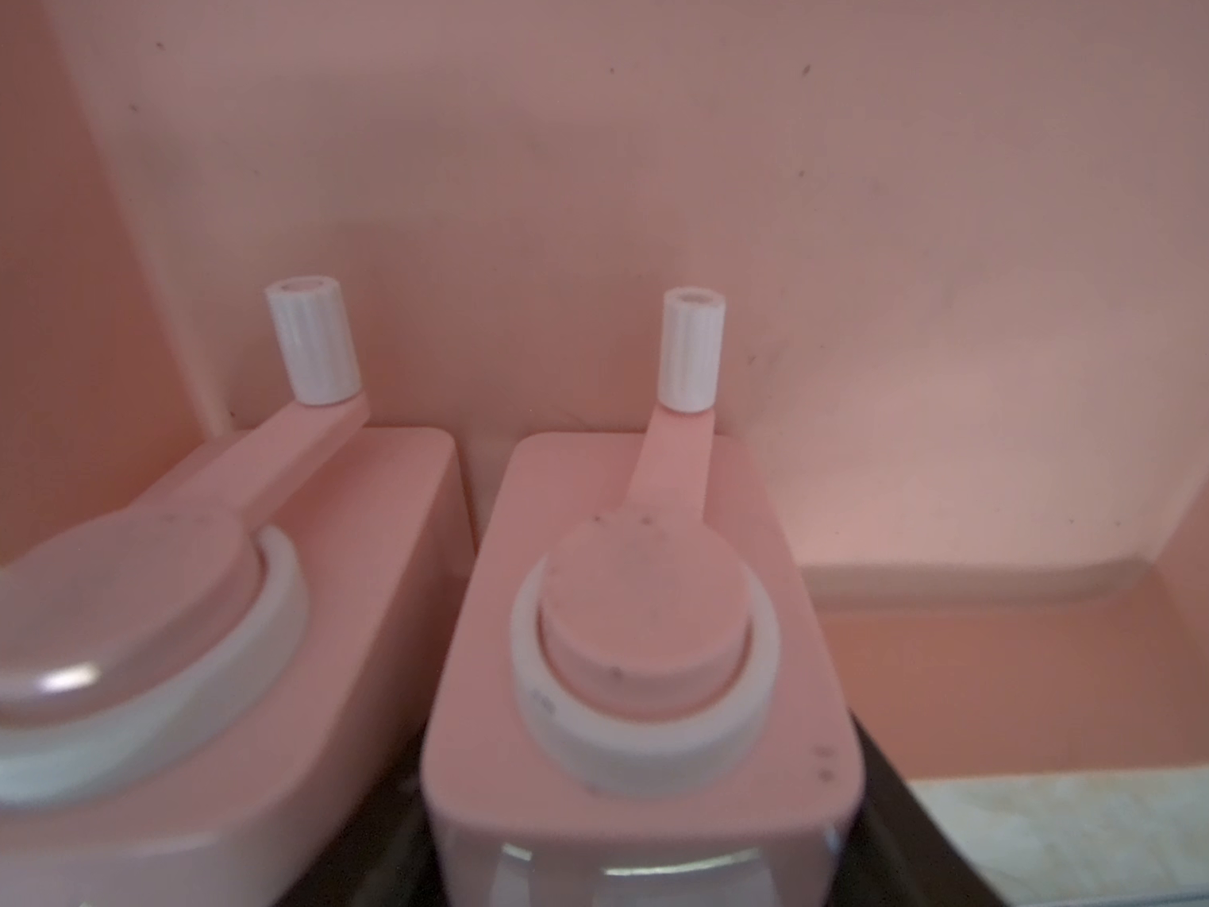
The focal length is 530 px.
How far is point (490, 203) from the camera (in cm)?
10.0
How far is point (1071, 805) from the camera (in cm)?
22.1
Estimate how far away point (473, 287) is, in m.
0.106
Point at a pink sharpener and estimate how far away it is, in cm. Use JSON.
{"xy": [170, 700], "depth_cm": 5.6}
